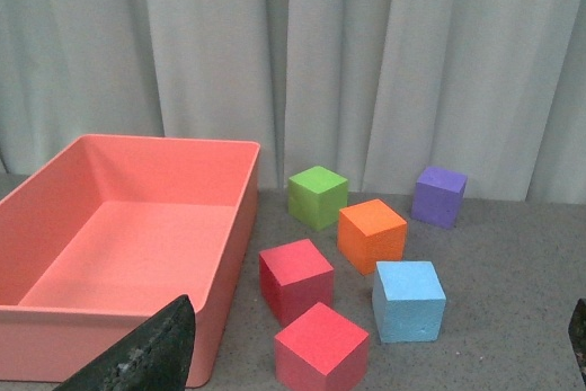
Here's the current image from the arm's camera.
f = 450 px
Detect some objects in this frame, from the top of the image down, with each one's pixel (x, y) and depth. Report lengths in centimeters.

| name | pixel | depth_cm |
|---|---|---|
| green cube | [317, 194] | 59.5 |
| purple cube | [438, 196] | 63.1 |
| orange cube | [370, 232] | 52.0 |
| pink cube | [295, 276] | 45.0 |
| light blue cube | [409, 298] | 43.1 |

